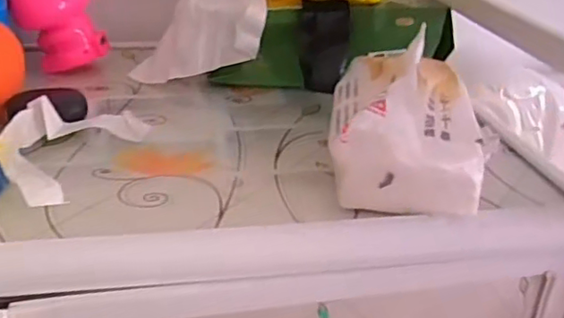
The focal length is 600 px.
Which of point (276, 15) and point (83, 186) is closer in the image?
point (83, 186)

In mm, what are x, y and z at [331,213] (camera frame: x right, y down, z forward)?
(32, 35, 397)

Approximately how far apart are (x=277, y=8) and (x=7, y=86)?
243 millimetres

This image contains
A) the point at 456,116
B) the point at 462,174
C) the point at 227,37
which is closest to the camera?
the point at 462,174

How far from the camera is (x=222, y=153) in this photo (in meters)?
0.458

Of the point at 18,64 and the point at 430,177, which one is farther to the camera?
the point at 18,64

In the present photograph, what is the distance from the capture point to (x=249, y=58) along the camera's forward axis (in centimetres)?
54.7

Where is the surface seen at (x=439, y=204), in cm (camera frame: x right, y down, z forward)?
(9.8, 2.8, 38.6)

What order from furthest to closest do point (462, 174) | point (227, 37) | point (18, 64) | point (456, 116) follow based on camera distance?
point (227, 37)
point (18, 64)
point (456, 116)
point (462, 174)

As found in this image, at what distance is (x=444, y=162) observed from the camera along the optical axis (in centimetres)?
37.4

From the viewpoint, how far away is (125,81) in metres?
0.565

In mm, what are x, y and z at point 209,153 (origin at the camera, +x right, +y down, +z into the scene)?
(-55, -4, 455)

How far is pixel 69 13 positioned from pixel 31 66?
69mm

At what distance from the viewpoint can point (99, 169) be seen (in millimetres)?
425

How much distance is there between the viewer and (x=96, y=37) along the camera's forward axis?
0.569 m

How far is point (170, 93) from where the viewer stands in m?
0.553

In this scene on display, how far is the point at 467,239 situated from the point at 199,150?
0.655ft

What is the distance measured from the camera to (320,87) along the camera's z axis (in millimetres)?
520

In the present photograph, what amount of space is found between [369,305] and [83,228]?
0.188 meters

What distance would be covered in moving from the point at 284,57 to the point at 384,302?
0.809 ft

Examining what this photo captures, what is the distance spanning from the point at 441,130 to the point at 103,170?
235mm

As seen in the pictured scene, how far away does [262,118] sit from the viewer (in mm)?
514

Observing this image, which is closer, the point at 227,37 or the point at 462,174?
the point at 462,174
